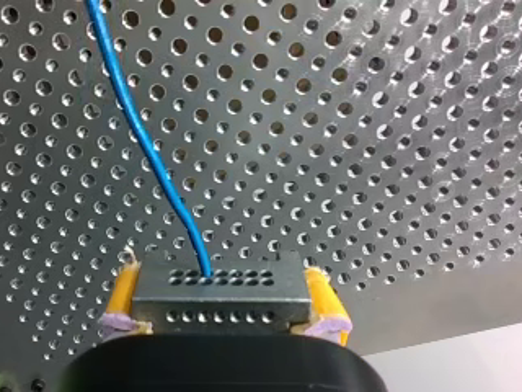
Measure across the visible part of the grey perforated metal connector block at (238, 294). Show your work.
Actual size ~ 4.0 cm
Opposite edges: (133, 301), (308, 290)
Size in pixels = sqrt((308 - 133)**2 + (301 - 290)**2) = 175 px
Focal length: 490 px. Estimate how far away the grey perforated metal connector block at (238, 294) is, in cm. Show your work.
Depth = focal length * actual size / size in pixels = 490 * 4.0 / 175 = 11.2 cm
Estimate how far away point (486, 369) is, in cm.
38.8
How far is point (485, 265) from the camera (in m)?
0.34
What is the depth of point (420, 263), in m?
0.34
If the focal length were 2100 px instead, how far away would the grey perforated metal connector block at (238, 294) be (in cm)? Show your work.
Depth = focal length * actual size / size in pixels = 2100 * 4.0 / 175 = 48.0 cm
